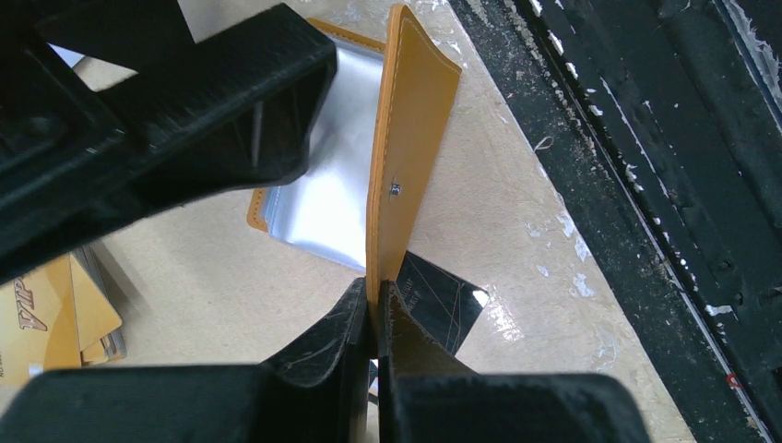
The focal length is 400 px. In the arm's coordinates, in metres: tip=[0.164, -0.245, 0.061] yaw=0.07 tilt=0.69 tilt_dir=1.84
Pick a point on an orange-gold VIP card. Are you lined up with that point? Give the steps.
Orange-gold VIP card: pixel (39, 332)
Where the gripper would land, going straight down: (395, 258)
Gap right in the picture ≈ -0.186 m
Gap up in the picture ≈ -0.044 m
Picture right, in the arm's axes = (cos(yaw), sin(yaw)) = (cos(0.07), sin(0.07)) = (0.998, 0.070)
Picture up, in the arm's axes = (-sin(yaw), cos(yaw)) = (-0.070, 0.998)
Move = gap right × picture right + gap up × picture up = -0.186 × (0.998, 0.070) + (-0.044) × (-0.070, 0.998) = (-0.183, -0.057) m
Goal = tip + move = (0.164, -0.245) + (-0.183, -0.057) = (-0.019, -0.302) m
Distance to move = √((-0.183)² + (-0.057)²) = 0.192 m
Lined up (within 0.02 m)? 0.192 ≥ 0.02, so no
